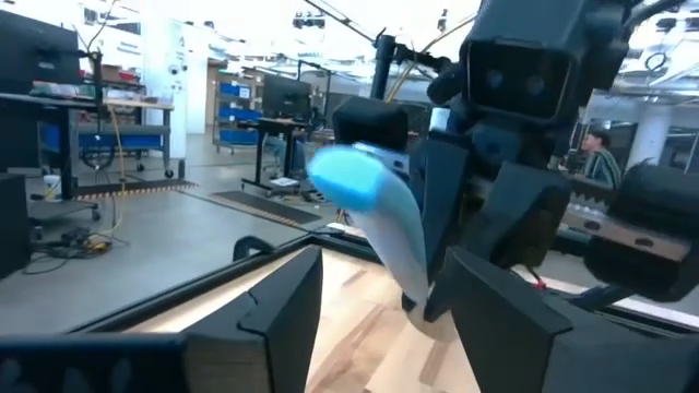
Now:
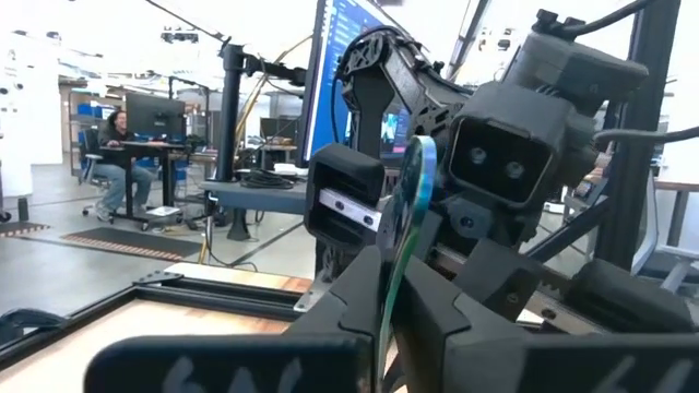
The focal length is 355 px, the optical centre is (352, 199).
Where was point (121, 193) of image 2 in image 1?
[252, 163]
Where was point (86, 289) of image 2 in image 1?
[226, 240]
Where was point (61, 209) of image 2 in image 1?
[206, 171]
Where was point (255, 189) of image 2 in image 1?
hidden
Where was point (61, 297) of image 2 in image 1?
[209, 243]
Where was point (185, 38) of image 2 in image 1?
[313, 24]
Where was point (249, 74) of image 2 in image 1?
[398, 62]
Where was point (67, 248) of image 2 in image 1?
[211, 204]
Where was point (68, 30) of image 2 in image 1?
[221, 19]
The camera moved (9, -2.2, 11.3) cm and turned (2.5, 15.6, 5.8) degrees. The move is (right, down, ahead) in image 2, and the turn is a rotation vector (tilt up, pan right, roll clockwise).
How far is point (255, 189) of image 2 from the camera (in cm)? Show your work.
In image 1: hidden, so can't triangulate
Estimated depth ≈ 98.7 cm
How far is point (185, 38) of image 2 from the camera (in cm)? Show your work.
In image 1: (313, 24)
Lens distortion: small
Corrected for the turn = (313, 24) rotated by (-2.5, -15.6, -5.8) degrees = (193, 40)
Parallax in x = 193 − 185 = 8 px, too small to triangulate
Estimated depth ≈ 494.0 cm
